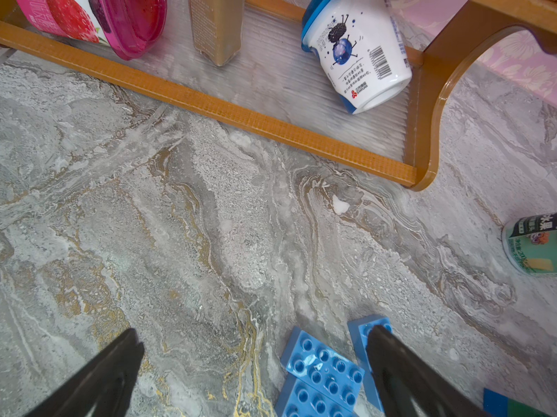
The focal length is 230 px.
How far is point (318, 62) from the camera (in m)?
0.30
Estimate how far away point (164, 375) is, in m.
0.19
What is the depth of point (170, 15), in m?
0.29
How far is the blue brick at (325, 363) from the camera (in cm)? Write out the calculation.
Actual size ≈ 3.2 cm
Edge pixels: (312, 386), (334, 351)
Size in pixels = sqrt((334 - 312)^2 + (386 - 351)^2) = 41 px
Distance = focal length * actual size / size in pixels = 230 * 3.2 / 41 = 18.0 cm
